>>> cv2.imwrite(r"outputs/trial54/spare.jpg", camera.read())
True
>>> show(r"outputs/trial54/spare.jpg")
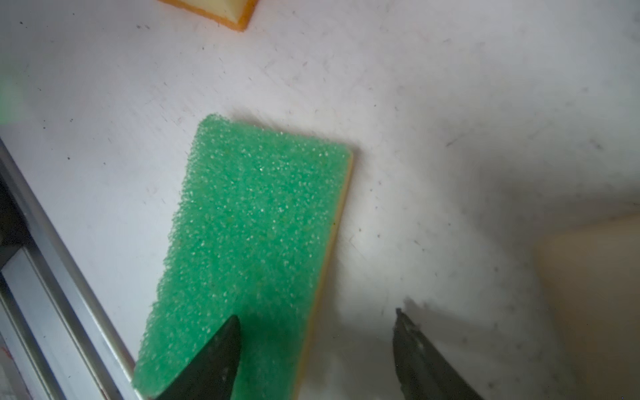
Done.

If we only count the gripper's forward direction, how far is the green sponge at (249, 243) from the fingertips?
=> 0.5 inches.
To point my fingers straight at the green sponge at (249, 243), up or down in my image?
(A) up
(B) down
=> A
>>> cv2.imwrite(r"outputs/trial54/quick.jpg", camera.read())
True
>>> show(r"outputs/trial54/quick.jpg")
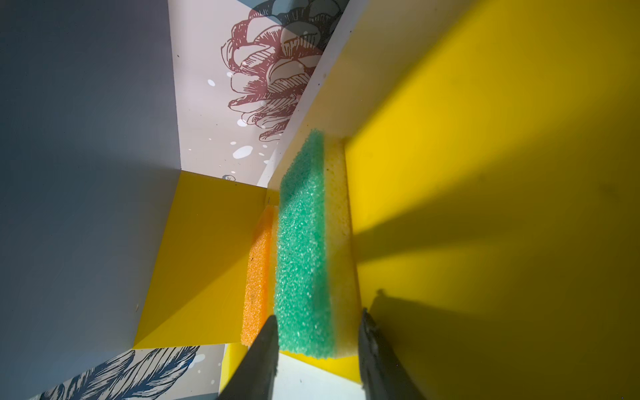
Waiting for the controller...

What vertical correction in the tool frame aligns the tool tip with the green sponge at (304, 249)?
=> 0.3 inches up.
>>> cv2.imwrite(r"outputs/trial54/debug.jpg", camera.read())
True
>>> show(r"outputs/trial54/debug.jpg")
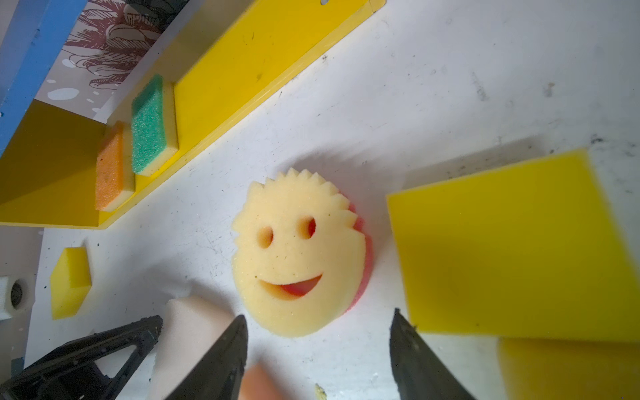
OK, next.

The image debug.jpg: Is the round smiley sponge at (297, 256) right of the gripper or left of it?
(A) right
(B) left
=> B
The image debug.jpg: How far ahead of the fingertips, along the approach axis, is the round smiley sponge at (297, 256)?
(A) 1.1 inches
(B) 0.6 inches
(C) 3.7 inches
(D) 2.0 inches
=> D
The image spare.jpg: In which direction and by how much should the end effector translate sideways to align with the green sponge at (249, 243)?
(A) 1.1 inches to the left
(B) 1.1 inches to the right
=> A
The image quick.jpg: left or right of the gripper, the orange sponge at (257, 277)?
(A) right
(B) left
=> B
